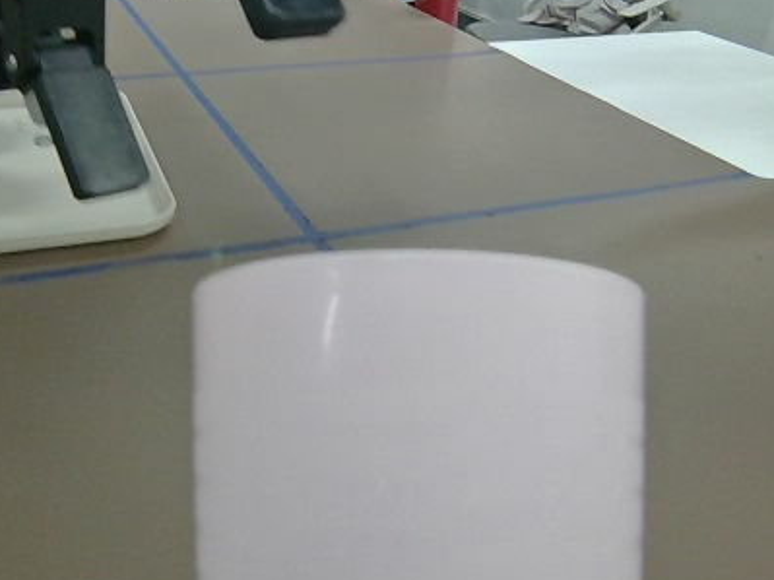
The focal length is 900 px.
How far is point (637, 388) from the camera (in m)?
0.114
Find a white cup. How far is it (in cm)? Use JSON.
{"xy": [419, 416], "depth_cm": 10.0}
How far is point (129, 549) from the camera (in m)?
0.339
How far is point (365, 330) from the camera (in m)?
0.102
